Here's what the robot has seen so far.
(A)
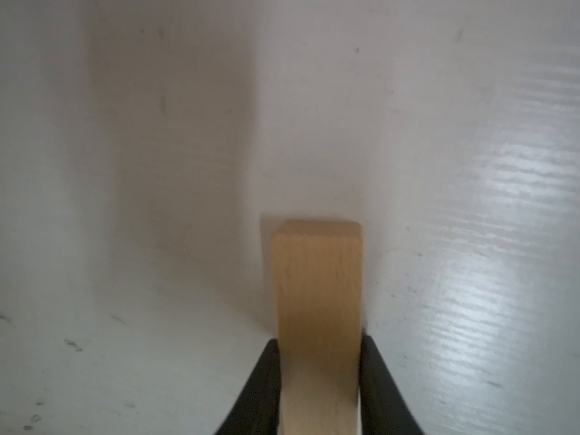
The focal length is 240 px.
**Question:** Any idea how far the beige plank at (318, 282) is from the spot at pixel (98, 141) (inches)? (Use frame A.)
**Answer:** approx. 4.0 in

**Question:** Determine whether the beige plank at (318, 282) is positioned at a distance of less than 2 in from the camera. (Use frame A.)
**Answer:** no

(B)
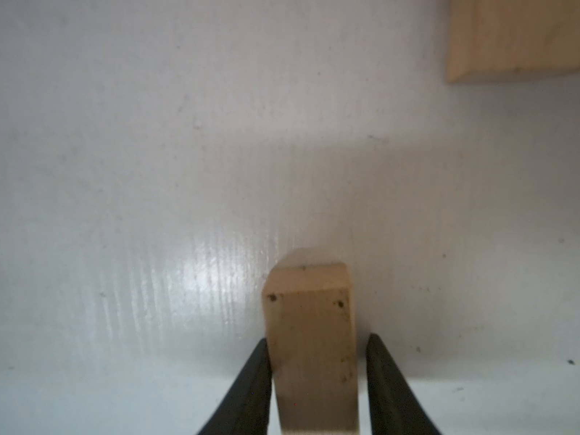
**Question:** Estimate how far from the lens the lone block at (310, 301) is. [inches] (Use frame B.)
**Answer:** approx. 3.0 in

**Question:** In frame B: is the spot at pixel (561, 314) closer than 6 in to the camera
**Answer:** yes

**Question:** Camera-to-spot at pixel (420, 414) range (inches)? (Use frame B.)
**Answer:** approx. 2.3 in

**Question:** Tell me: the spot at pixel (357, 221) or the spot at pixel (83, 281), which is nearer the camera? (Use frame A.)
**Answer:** the spot at pixel (357, 221)

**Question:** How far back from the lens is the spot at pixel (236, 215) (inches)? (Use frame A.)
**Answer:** approx. 3.8 in

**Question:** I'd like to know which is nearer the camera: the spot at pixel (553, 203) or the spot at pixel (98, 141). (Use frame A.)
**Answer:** the spot at pixel (553, 203)

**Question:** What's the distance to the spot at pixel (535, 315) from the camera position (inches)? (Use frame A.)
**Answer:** approx. 3.0 in

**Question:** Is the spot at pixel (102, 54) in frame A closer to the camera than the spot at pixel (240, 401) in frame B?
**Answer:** no

